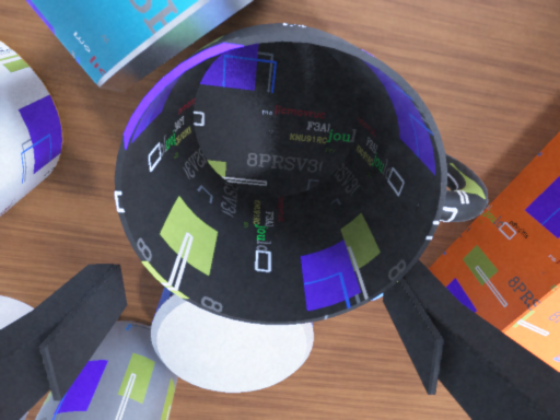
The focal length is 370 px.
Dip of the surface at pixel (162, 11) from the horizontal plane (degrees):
9°
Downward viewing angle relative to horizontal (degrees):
59°
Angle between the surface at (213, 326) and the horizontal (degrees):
0°
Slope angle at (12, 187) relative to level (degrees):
90°
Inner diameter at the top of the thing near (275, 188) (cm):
8.4 cm
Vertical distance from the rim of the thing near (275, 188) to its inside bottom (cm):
7.6 cm
